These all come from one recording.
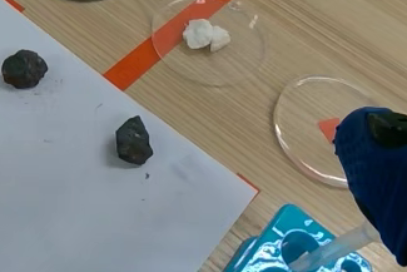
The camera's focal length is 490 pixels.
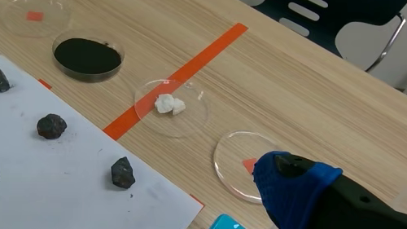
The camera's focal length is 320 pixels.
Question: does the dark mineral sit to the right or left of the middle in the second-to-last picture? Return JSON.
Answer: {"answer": "left"}

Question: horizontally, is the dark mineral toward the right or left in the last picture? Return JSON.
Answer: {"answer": "left"}

